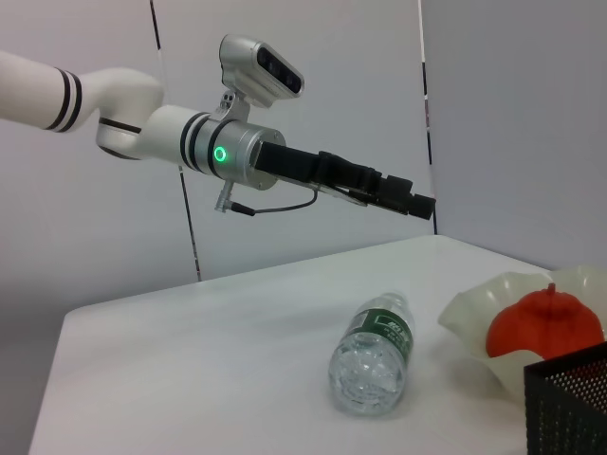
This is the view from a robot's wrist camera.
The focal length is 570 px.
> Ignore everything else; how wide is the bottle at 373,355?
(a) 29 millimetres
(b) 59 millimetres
b
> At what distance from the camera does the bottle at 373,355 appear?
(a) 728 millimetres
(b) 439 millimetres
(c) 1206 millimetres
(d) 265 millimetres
b
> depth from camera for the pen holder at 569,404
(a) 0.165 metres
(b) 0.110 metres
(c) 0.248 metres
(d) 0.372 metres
c
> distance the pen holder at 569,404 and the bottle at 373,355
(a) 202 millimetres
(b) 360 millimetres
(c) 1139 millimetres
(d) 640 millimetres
a
